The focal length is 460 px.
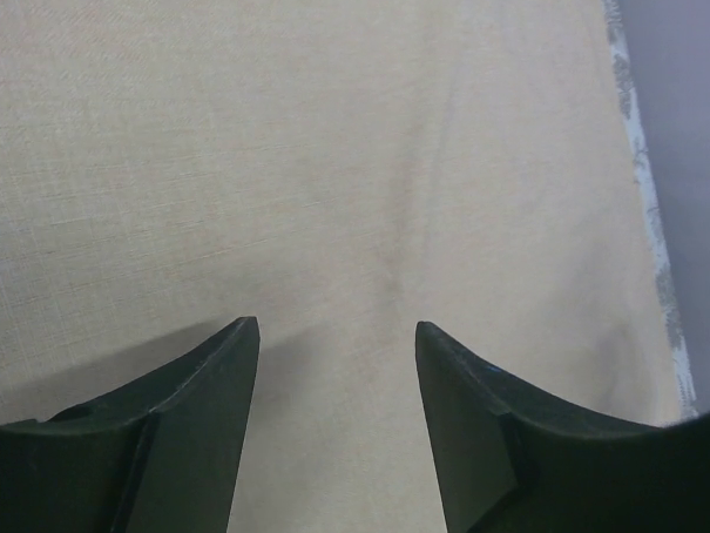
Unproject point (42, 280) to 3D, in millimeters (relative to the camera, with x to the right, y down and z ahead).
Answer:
(-91, 4, 130)

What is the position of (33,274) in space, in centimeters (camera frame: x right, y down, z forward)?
(-9.3, 0.2, 12.9)

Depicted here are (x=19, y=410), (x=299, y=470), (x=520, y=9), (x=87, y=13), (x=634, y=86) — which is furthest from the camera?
(x=634, y=86)

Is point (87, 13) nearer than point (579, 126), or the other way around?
point (87, 13)

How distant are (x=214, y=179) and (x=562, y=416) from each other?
0.138m

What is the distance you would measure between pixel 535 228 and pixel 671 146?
0.280 meters

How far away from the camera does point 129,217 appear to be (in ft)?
0.483

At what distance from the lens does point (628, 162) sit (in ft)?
1.385

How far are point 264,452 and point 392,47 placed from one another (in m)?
0.198

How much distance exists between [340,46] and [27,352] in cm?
17.5

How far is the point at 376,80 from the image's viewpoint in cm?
22.4

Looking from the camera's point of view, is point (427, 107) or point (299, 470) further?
point (427, 107)

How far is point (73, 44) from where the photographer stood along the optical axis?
141 mm

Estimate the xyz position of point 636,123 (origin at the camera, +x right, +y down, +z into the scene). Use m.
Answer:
(0.267, -0.135, 0.444)

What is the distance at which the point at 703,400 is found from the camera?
1.653 ft

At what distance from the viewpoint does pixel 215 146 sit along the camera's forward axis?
169mm

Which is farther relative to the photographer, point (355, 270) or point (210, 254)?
point (355, 270)

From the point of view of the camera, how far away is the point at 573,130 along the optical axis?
13.98 inches

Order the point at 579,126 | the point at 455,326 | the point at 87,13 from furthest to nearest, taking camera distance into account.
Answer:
the point at 579,126 > the point at 455,326 > the point at 87,13

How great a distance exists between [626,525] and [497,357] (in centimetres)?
22.9

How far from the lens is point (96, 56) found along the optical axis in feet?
0.476

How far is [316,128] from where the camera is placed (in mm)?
199

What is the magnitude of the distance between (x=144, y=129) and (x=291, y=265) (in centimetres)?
7.2
